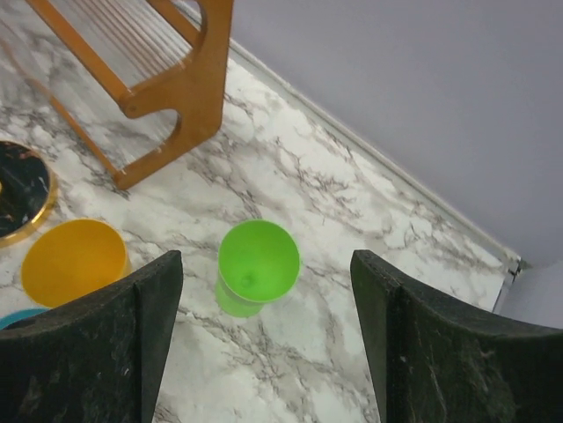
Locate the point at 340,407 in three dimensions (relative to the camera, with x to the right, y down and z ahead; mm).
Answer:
(76, 257, 455)

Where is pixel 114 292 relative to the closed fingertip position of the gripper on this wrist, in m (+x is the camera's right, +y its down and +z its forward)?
(-0.040, 0.004, -0.053)

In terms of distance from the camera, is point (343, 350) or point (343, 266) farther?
point (343, 266)

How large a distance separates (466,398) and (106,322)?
0.080 metres

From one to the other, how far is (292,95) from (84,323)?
629 millimetres

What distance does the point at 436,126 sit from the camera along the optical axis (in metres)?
0.539

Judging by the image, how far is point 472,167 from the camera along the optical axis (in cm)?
55.4

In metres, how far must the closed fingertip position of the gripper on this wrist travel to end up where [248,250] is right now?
0.255

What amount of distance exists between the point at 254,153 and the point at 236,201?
9.4 centimetres

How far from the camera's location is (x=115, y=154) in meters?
0.525

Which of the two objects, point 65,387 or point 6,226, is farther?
point 6,226

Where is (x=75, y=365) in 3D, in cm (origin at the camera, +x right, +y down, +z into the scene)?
(-4.2, 3.1, 7.0)

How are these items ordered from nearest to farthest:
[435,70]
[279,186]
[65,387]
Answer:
[65,387]
[435,70]
[279,186]

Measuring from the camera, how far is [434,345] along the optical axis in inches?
2.86

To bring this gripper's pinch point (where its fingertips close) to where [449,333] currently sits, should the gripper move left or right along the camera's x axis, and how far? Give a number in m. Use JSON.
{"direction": "right", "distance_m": 0.039}

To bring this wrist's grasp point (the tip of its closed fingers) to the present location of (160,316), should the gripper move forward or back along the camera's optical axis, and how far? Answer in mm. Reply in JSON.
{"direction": "back", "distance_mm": 30}

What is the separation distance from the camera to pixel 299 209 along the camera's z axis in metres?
0.557

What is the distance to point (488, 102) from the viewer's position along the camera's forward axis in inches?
18.38

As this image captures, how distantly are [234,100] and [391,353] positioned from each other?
582 millimetres

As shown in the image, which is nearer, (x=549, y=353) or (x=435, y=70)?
(x=549, y=353)

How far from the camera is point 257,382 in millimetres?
446

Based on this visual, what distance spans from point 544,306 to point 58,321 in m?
0.659

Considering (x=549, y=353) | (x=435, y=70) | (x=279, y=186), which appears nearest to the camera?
(x=549, y=353)

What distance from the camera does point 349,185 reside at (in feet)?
1.957

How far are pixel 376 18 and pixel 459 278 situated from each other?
0.423 meters

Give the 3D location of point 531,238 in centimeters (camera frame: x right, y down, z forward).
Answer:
(42.3, 4.3, 58.2)

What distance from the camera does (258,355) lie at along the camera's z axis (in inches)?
18.07
